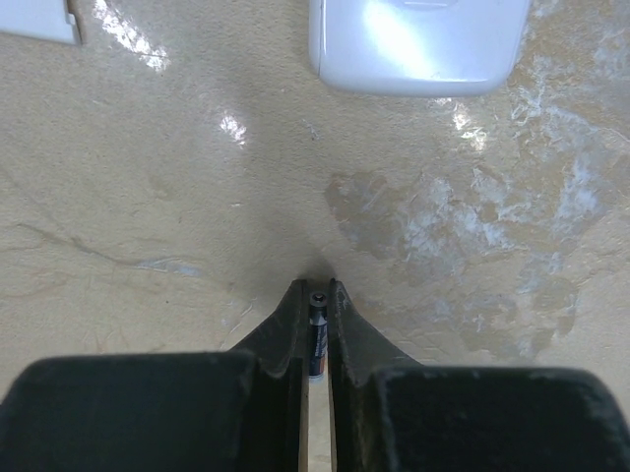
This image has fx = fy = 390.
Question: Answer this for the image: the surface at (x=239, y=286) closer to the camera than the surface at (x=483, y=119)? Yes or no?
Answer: No.

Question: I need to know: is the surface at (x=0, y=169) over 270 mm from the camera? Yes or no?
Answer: No.

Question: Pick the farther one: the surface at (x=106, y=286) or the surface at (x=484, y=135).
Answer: surface at (x=106, y=286)

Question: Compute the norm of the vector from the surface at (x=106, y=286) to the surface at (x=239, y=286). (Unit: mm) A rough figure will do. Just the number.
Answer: 51

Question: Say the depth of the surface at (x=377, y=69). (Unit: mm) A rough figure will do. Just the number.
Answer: 97

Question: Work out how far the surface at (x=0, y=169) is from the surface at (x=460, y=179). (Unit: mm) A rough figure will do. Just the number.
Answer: 151

